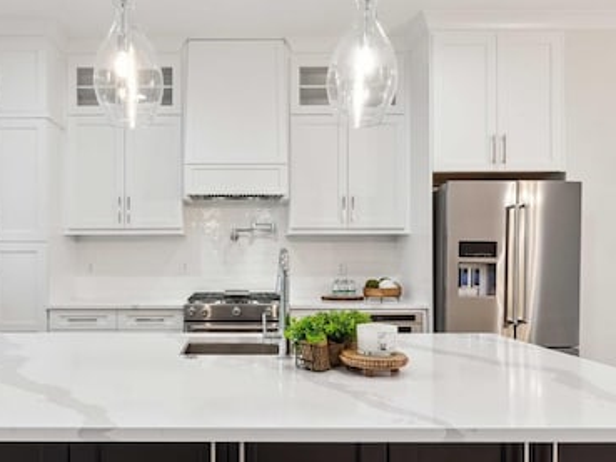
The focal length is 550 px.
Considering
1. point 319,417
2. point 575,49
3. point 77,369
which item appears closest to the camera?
point 319,417

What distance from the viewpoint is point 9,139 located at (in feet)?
11.9

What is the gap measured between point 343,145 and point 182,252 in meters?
1.50

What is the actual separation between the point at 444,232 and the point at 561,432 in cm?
266

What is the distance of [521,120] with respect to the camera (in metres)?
4.07

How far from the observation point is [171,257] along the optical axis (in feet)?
14.2

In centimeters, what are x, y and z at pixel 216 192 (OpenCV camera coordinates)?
(-69, -28, 400)

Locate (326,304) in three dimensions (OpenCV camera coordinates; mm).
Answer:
(119, 539, 3997)

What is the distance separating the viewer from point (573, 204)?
377 centimetres

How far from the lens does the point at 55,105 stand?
12.6 ft

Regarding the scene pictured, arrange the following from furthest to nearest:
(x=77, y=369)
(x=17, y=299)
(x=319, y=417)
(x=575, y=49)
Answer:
(x=575, y=49) → (x=17, y=299) → (x=77, y=369) → (x=319, y=417)

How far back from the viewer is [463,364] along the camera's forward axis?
5.94ft

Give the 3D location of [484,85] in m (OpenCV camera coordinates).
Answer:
(1.17, -0.97, 4.02)

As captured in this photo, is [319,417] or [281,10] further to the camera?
[281,10]

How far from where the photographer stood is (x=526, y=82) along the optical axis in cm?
409

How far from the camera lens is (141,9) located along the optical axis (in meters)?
3.64

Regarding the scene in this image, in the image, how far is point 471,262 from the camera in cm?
372

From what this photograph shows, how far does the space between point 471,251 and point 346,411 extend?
2685 mm

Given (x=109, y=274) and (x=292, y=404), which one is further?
(x=109, y=274)

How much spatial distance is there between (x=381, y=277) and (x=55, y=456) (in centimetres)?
350

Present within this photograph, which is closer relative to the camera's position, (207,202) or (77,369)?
(77,369)

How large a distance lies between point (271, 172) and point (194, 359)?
244cm

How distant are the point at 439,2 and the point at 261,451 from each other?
3432 mm
